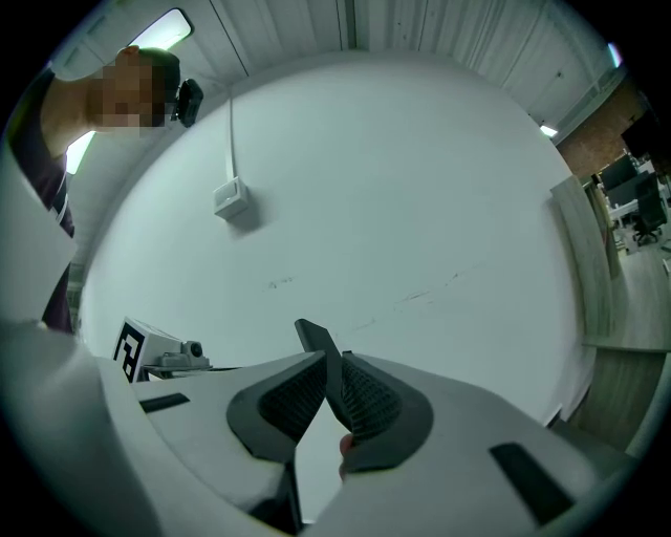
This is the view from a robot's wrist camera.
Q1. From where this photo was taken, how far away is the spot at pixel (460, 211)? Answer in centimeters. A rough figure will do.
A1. 32 cm.

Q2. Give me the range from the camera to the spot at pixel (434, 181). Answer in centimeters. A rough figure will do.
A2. 34 cm.

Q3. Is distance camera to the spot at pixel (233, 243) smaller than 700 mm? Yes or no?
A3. Yes.

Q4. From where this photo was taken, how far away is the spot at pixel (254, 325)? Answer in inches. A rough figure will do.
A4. 13 in.

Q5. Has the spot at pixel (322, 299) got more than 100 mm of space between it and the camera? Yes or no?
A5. Yes.

